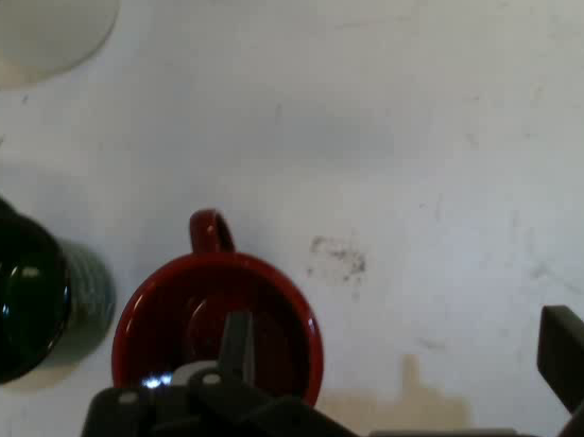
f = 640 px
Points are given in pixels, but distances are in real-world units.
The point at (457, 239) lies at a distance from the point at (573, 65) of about 123 mm.
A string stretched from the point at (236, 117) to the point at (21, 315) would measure 179 mm.
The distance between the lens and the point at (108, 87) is 420 mm.
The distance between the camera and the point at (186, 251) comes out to 391 mm.
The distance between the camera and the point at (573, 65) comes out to 381 mm.
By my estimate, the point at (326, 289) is 376 mm from the camera.
